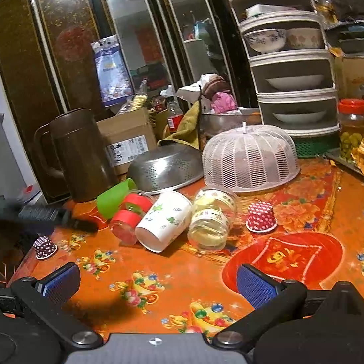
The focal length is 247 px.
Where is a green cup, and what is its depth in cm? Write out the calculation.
Location: (114, 197)
Endpoints: (99, 213), (130, 178)
Size in the image = sqrt((130 - 99)^2 + (213 - 178)^2) = 47 px
True size ≈ 9.8 cm
Depth = focal length * true size / size in the image = 247 * 9.8 / 47 = 51.5 cm
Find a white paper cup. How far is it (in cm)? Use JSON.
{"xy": [164, 221], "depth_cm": 35.6}
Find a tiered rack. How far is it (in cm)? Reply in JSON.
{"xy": [291, 75], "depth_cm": 48.2}
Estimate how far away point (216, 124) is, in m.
0.757
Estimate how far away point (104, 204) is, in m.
0.503
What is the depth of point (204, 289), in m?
0.288
